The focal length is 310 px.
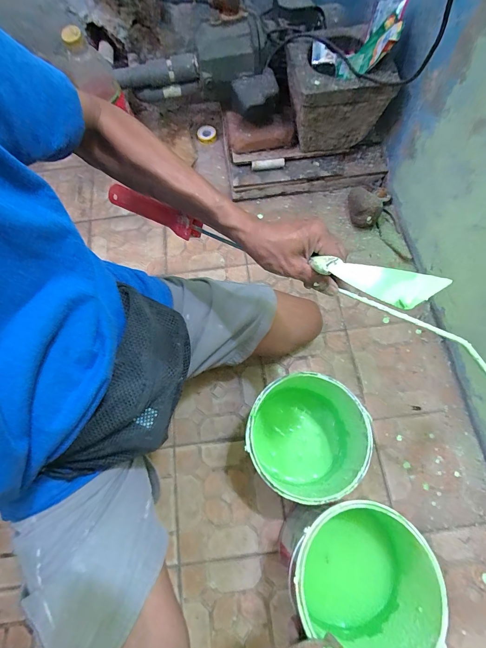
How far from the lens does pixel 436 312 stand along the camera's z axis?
0.681 metres

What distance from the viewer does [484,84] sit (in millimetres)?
500

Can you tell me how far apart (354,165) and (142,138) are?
67.2cm

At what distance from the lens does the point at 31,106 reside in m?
0.250

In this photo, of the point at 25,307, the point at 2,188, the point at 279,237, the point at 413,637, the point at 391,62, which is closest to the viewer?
the point at 2,188

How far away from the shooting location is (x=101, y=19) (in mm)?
772

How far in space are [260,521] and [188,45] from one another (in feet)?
3.841

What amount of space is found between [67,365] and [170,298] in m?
0.219

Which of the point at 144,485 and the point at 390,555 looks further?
the point at 390,555

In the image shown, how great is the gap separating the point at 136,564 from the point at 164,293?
1.165 ft

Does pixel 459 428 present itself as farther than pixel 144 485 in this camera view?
Yes

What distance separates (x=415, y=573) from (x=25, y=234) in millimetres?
624

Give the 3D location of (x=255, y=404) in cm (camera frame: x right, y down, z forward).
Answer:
(1.9, 12.4, 48.3)

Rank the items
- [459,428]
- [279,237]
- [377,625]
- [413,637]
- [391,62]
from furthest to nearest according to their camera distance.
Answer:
1. [391,62]
2. [459,428]
3. [377,625]
4. [413,637]
5. [279,237]

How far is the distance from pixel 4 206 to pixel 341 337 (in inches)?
24.85

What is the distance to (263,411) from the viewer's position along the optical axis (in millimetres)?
641

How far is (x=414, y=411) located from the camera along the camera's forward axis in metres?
0.640

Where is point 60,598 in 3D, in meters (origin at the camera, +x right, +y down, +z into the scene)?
(-0.194, 0.291, 0.331)

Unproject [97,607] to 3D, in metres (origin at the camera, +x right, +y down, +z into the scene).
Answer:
(-0.155, 0.303, 0.333)

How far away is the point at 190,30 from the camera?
81.0cm

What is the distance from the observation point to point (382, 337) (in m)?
0.701

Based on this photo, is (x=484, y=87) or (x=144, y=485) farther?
(x=484, y=87)

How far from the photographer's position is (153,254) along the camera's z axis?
31.86 inches
